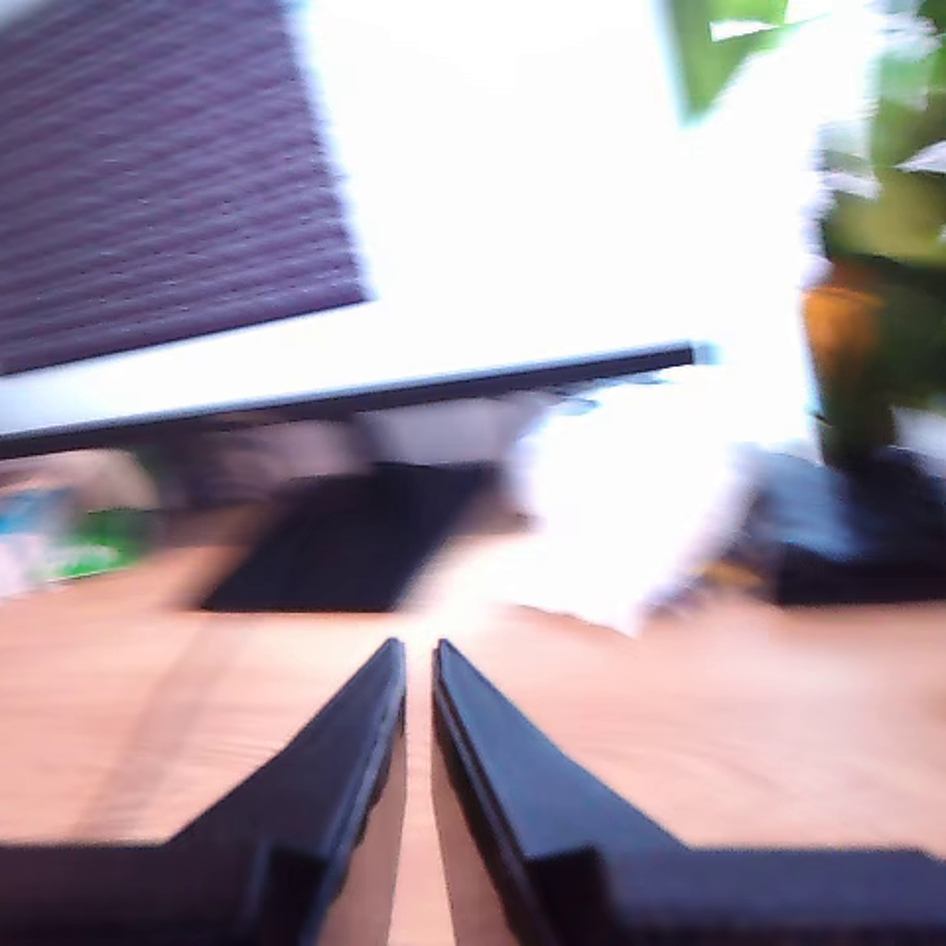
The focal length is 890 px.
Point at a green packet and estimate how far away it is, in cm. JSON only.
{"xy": [107, 540], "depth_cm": 73.2}
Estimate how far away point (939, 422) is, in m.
0.459
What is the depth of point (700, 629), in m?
0.429
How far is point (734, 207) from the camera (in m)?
0.516
